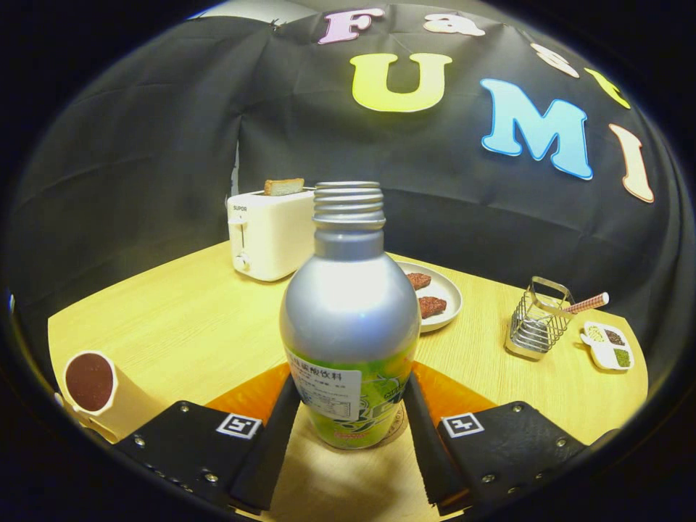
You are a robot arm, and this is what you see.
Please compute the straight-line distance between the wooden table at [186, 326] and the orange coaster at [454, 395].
35.3 centimeters

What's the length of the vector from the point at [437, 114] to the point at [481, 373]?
66.6 centimeters

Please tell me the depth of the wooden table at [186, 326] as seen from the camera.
28.2 centimeters

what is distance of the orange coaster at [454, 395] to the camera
9.0 centimeters

